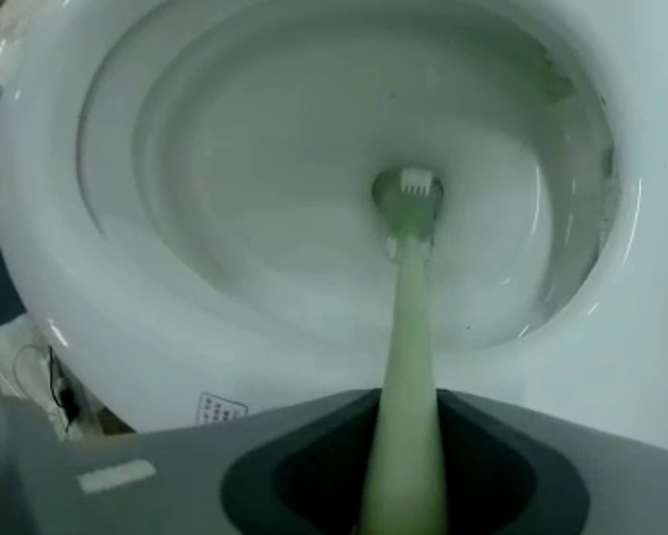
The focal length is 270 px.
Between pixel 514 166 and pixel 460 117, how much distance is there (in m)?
0.082

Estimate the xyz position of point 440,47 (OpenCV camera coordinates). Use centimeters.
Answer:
(8.7, -20.9, 19.6)

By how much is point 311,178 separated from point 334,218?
0.159 feet

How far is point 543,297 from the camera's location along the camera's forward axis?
0.212m

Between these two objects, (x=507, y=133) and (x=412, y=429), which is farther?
(x=507, y=133)

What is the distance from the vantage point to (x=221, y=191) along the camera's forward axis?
249 millimetres

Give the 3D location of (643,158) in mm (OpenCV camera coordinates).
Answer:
(168, -63, 80)

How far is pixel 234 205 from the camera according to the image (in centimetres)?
25.7

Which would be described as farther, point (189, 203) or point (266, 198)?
point (266, 198)

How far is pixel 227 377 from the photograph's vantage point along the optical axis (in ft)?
0.331

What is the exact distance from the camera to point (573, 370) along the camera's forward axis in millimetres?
97

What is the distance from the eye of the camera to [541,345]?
0.108 m

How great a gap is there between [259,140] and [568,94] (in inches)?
11.88

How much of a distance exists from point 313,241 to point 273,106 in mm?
137

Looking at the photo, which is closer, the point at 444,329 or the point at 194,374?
the point at 194,374

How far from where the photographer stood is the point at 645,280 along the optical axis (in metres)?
0.084

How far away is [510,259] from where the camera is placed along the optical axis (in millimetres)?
248
